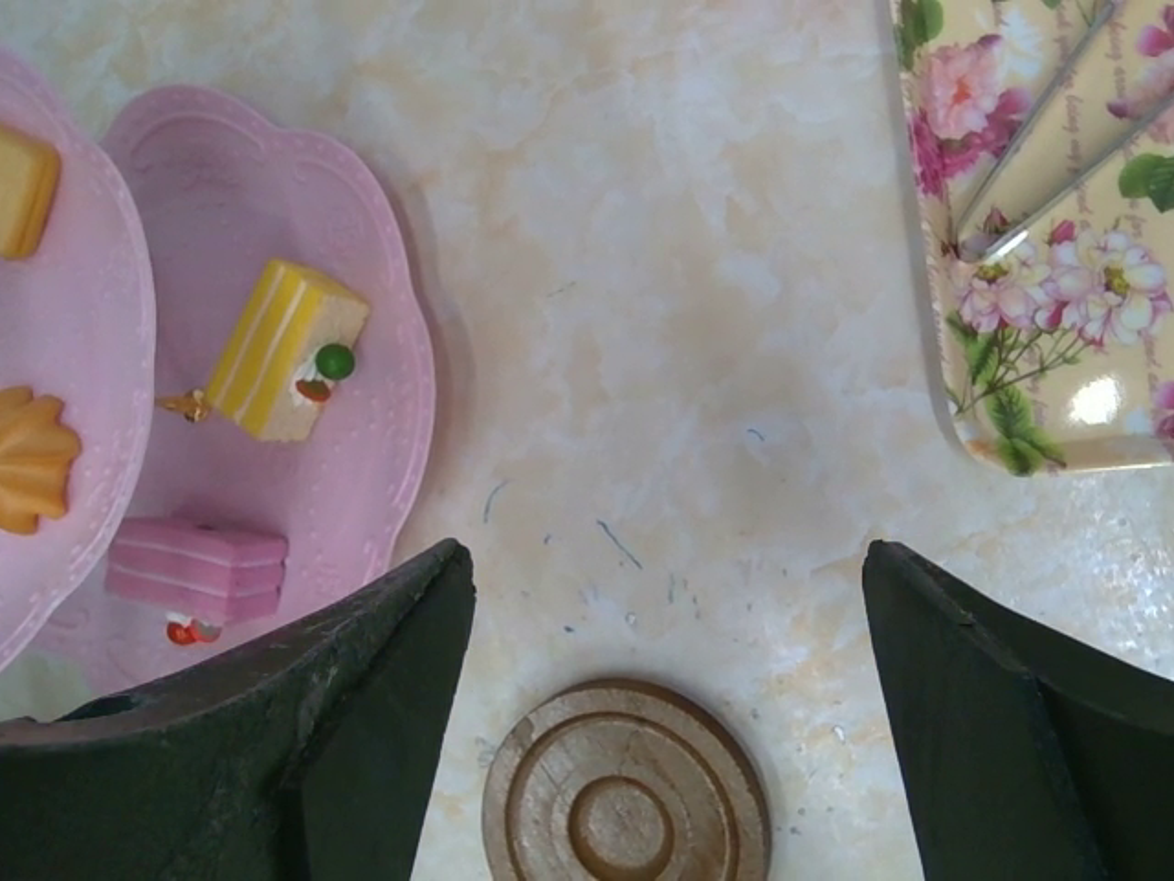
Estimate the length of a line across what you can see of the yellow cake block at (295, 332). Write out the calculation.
Actual size ≈ 6.7 cm
Edge pixels: (246, 430), (325, 275)
Size in pixels = sqrt((325 - 246)^2 + (430 - 275)^2) = 174 px
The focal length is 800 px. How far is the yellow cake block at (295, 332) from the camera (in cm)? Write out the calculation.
Depth = focal length * actual size / size in pixels = 800 * 6.7 / 174 = 30.8 cm
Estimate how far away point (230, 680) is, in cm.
8.2
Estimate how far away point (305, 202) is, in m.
0.33
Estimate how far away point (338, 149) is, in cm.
31.3
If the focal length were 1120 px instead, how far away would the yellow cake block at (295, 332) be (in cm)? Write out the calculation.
Depth = focal length * actual size / size in pixels = 1120 * 6.7 / 174 = 43.1 cm
